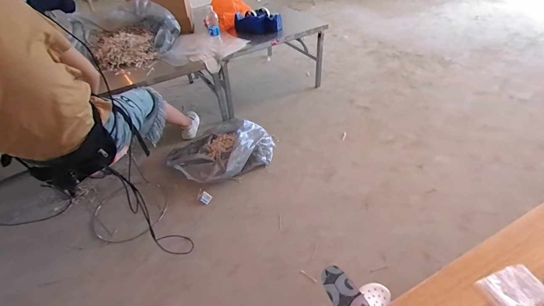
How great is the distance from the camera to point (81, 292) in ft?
3.492

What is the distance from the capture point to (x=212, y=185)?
4.551 feet

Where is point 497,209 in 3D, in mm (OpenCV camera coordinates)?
(1043, 263, 1253)

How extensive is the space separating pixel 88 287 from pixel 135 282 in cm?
17.9

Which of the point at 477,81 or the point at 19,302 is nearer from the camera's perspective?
the point at 19,302

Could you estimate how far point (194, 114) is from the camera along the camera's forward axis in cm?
172.8

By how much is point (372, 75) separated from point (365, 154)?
3.060ft

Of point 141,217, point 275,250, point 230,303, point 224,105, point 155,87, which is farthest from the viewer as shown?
point 155,87

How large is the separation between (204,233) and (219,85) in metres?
0.855

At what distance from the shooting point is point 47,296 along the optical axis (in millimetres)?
1074

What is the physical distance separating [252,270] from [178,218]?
0.446 m

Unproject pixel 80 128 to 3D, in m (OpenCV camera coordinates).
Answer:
(-0.572, -0.072, 0.809)

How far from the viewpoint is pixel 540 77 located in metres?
1.914

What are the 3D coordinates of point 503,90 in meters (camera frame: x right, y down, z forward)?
(1.559, -0.423, 1.825)

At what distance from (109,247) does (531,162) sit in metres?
2.128

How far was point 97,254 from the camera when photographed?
1.176 m

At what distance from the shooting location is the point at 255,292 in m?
1.036

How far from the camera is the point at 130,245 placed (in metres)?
1.218

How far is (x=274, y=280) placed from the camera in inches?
41.73

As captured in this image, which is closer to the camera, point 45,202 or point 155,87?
point 45,202

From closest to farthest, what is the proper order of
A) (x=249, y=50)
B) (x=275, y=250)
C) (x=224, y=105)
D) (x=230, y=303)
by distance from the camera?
(x=230, y=303) < (x=275, y=250) < (x=249, y=50) < (x=224, y=105)

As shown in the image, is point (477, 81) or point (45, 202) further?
point (477, 81)

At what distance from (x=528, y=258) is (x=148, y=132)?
137.3 centimetres
